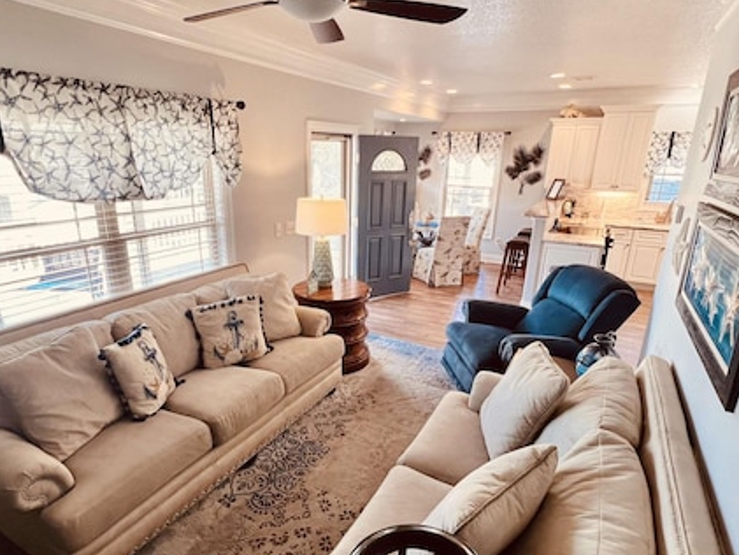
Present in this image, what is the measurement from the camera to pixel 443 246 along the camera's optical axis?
6.29m

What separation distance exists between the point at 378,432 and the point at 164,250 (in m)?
2.04

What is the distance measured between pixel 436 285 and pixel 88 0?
497cm

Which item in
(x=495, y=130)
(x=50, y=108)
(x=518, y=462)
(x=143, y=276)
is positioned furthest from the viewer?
(x=495, y=130)

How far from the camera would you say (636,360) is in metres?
4.29

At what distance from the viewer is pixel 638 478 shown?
132 centimetres

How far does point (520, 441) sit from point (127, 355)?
190 centimetres

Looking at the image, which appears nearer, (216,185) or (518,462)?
(518,462)

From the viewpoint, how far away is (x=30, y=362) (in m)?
1.90

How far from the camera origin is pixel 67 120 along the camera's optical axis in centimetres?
241

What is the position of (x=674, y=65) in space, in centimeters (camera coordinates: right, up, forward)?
(287, 198, 452)

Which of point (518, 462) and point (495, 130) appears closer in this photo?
point (518, 462)

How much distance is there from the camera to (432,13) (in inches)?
73.4

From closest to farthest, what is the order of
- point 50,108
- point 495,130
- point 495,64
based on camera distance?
point 50,108 < point 495,64 < point 495,130

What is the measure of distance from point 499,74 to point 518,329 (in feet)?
10.0

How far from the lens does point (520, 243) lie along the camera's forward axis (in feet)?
20.6

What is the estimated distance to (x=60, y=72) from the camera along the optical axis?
241 cm

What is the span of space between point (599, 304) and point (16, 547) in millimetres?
3480

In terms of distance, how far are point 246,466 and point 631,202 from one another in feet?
20.5

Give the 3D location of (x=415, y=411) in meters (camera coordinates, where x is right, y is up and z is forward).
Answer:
(0.32, -0.99, 3.22)

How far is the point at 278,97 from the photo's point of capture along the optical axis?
3.94 meters

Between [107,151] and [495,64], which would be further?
[495,64]

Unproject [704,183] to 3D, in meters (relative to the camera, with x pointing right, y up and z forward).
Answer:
(1.61, 0.44, 2.29)
